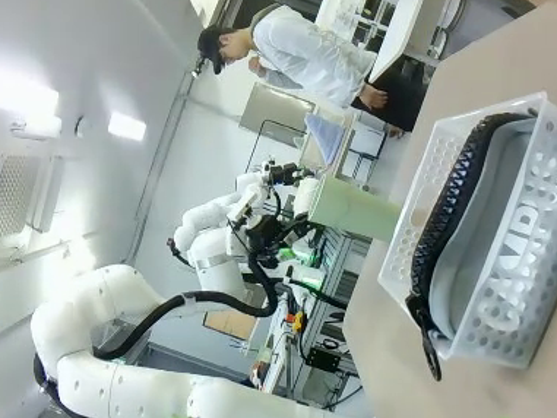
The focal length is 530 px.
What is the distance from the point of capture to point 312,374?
98.15 inches

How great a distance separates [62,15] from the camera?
2660 millimetres

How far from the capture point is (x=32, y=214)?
10.083ft

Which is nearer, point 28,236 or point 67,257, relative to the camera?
point 28,236

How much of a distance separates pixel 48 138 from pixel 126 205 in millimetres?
1964

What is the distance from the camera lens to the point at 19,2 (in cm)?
222.2

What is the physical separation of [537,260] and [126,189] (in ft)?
15.485

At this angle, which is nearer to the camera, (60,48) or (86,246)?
(60,48)

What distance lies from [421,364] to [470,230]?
270mm

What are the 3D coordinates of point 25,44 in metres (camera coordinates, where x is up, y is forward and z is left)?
(0.862, 2.421, 1.289)

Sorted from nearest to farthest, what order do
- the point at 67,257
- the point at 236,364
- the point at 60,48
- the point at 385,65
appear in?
the point at 385,65 → the point at 60,48 → the point at 67,257 → the point at 236,364

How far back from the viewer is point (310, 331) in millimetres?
2246

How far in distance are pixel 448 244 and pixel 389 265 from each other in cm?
25.2

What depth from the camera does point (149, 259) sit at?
5411 mm

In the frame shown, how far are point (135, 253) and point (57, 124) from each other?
8.509ft

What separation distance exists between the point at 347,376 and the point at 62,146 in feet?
7.497

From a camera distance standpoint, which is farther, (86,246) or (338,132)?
(86,246)

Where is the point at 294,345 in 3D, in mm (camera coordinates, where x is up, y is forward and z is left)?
(-613, 2331, -70)

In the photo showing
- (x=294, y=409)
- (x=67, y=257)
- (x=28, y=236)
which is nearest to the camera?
(x=294, y=409)

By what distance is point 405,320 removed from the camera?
2.349ft

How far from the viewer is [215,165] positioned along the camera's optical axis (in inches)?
210.84

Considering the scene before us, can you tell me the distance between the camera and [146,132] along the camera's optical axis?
4.826m

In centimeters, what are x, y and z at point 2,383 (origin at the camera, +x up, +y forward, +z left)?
(-116.1, 321.0, 194.7)
